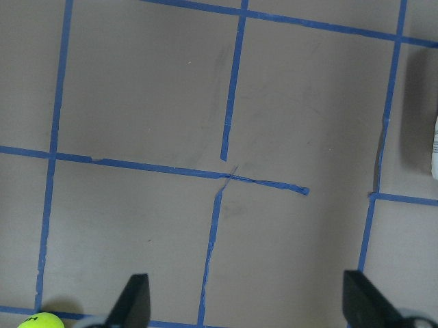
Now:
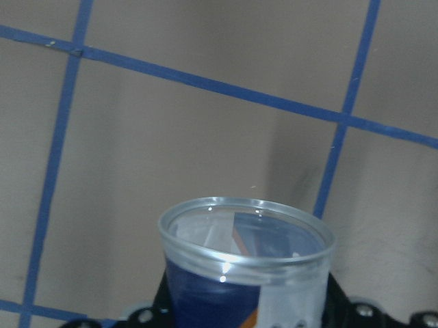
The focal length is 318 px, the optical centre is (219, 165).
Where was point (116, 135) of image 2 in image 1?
[99, 36]
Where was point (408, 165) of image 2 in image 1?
[290, 39]
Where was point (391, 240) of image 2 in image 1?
[287, 91]
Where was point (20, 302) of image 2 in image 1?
[49, 150]
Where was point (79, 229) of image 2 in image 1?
[82, 98]
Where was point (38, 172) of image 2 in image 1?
[54, 64]
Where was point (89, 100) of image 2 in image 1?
[81, 16]
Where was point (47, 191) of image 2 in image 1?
[60, 75]
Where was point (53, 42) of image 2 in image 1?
out of view
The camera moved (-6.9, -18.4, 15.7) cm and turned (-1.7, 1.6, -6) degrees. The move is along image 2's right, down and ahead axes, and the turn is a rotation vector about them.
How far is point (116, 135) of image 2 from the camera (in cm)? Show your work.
Same point in image 1: (99, 36)
Lens distortion: small
With the camera's turn undone = (99, 36) rotated by (1.7, -1.6, 6) degrees = (102, 11)
Parallax in y = 11 − 135 = -124 px
Pixels from centre = 11 − 165 = -154 px
Depth = (focal length × move down − pixels from centre × move ahead) / parallax = (318 × (-18.4) − (-154) × 15.7) / (-124) = (-5851.2 − (-2417.8)) / (-124) = -3433.4 / (-124) = 27.7 cm
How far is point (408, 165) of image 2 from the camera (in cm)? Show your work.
Same point in image 1: (290, 39)
Lens distortion: small
With the camera's turn undone = (290, 39) rotated by (1.7, -1.6, 6) degrees = (295, 37)
Parallax in y = 37 − 165 = -128 px
Pixels from centre = 37 − 165 = -128 px
Depth = (focal length × move down − pixels from centre × move ahead) / parallax = (318 × (-18.4) − (-128) × 15.7) / (-128) = (-5851.2 − (-2009.6)) / (-128) = -3841.6 / (-128) = 30.0 cm
